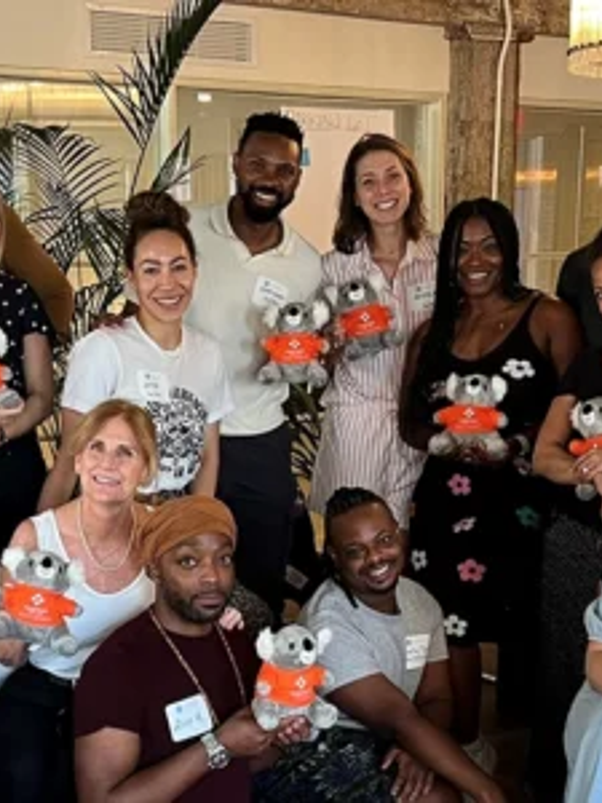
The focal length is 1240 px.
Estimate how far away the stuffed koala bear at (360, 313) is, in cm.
312.1
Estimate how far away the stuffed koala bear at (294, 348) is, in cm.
305.1
